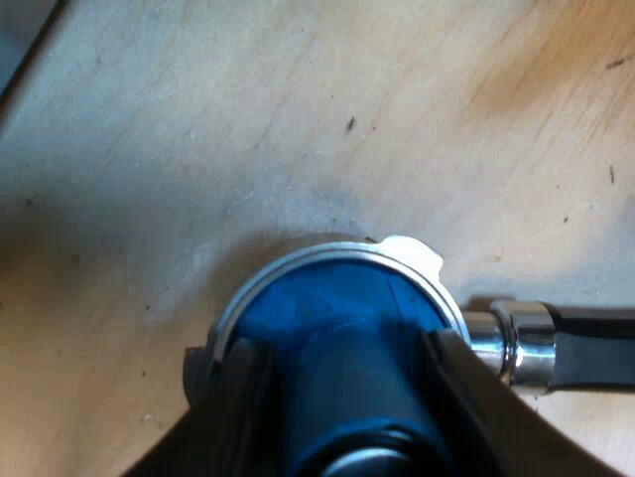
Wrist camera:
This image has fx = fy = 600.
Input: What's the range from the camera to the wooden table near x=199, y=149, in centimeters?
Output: 15.1 cm.
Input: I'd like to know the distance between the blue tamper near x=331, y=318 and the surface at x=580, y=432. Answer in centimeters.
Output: 10.5 cm.
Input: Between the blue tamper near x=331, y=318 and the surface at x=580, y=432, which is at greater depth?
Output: The surface at x=580, y=432.
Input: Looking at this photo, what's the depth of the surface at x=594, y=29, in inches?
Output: 6.9 in.
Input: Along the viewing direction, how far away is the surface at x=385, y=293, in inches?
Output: 4.9 in.
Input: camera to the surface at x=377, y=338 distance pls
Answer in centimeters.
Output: 11.2 cm.
